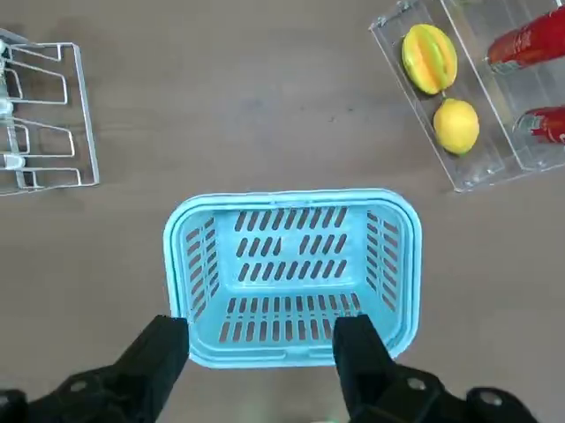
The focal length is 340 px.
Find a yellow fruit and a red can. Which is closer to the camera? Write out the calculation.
Yellow fruit: pixel (428, 50), depth ≈ 49.0 cm
Red can: pixel (536, 43), depth ≈ 38.6 cm
Comparison: 38.6 < 49.0
Closer: red can
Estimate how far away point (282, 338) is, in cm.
48.8
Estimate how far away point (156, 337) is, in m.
0.118
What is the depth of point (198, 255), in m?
0.506
